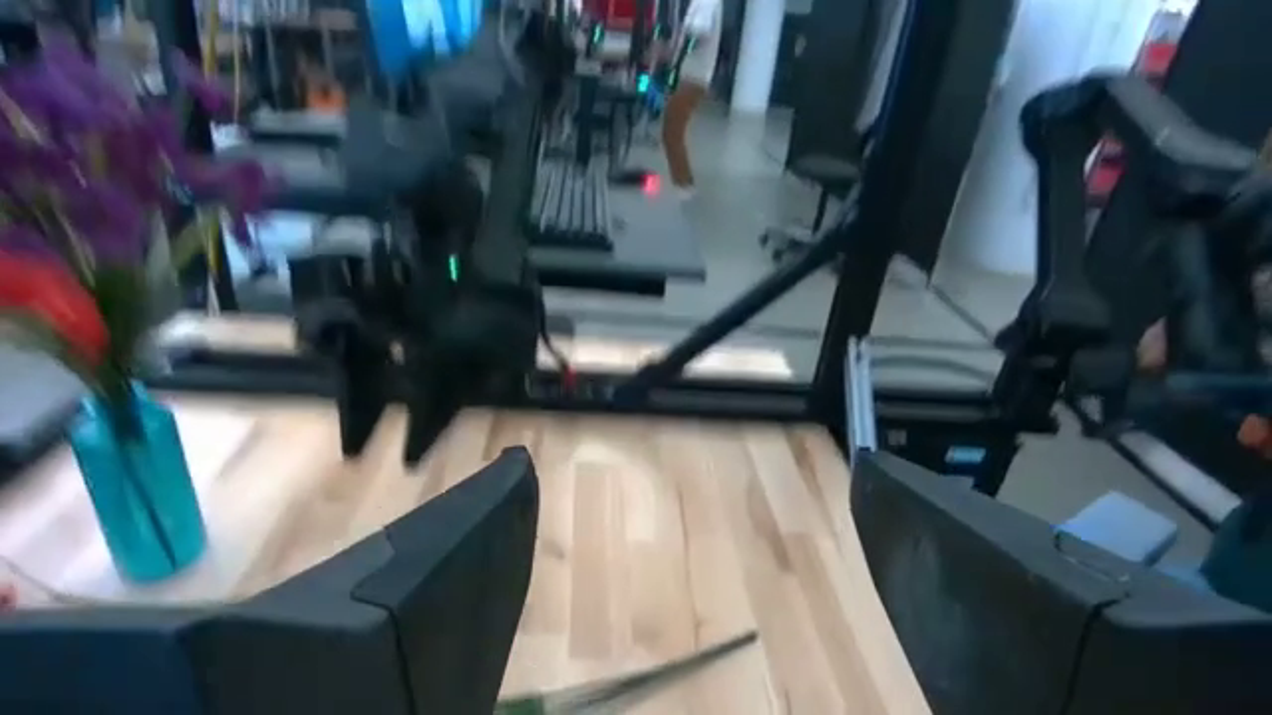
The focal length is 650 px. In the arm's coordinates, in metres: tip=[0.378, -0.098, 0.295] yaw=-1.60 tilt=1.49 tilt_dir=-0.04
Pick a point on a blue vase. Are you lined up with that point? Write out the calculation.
Blue vase: at (126, 439)
Spot straight below the gripper: below the image
Gap right in the image ≈ -0.314 m
Gap up in the image ≈ 0.251 m
Image right, in the arm's axes = (cos(yaw), sin(yaw)) = (cos(-1.60), sin(-1.60)) = (-0.029, -1.000)
Image up, in the arm's axes = (-sin(yaw), cos(yaw)) = (1.000, -0.029)
Move = gap right * image right + gap up * image up = -0.314 * (-0.029, -1.000) + 0.251 * (1.000, -0.029) = (0.260, 0.307) m
New position = tip + move = (0.378, -0.098) + (0.260, 0.307) = (0.638, 0.209) m
Length of the move = sqrt(0.260^2 + 0.307^2) = 0.402 m
Lined up (within 0.02 m)? 0.402 >= 0.02, so no
